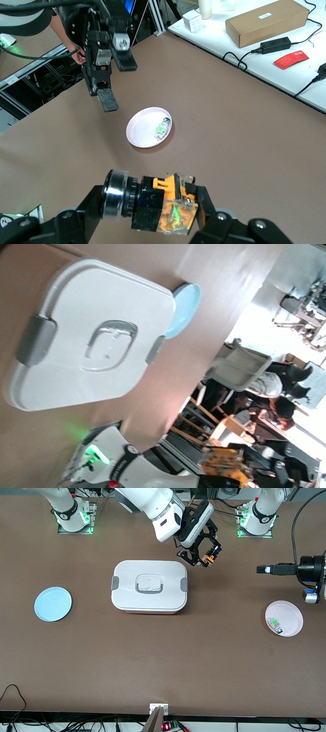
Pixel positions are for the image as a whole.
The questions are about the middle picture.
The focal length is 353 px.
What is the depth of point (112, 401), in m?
1.096
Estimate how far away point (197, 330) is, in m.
1.308
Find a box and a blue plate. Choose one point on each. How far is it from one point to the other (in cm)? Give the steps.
Box: at (85, 334), depth ≈ 50.4 cm
Blue plate: at (182, 311), depth ≈ 107.3 cm
Offset across the image ≈ 23.4 cm
Depth offset = 107.3 - 50.4 = 56.9 cm
Distance = √(offset across the image² + depth offset²) = √(23.4² + 56.9²) = 61.5 cm
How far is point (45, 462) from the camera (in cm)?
98.8
